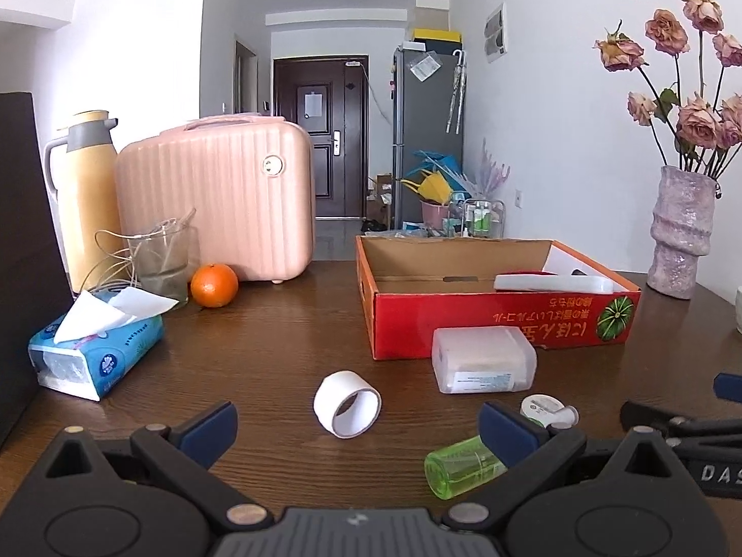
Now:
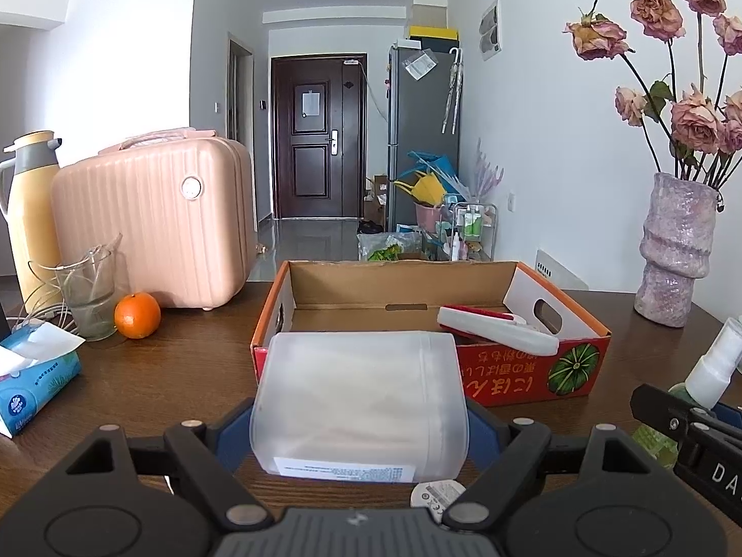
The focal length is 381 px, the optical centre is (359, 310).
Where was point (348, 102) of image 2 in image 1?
[350, 103]
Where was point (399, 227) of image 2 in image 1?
[406, 224]
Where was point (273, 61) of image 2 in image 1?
[276, 62]
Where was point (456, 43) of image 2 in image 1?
[459, 45]
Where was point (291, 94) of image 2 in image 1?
[294, 95]
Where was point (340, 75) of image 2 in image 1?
[342, 77]
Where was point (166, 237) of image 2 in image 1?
[244, 212]
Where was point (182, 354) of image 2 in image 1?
[268, 319]
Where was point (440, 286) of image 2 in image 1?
[488, 261]
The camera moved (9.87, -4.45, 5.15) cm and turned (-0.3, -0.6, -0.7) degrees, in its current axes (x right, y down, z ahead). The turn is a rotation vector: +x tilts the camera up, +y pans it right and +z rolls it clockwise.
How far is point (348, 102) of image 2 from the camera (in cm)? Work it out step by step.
Same point in image 1: (350, 103)
Lens distortion: too large to triangulate
Estimated depth ≈ 407.4 cm
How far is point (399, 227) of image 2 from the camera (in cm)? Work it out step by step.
Same point in image 1: (406, 224)
Lens distortion: small
With the camera's turn undone = (406, 224) rotated by (0.3, 0.6, 0.7) degrees = (411, 222)
Disparity in x = 411 - 399 = 12 px
Pixels from centre = 411 - 359 = 52 px
Depth = (focal length × move right - pixels from centre × move ahead) / disparity = (381 × 9.87 - 52 × 5.15) / 12 = (3760.47 - 267.8) / 12 = 3492.67 / 12 = 291.1 cm
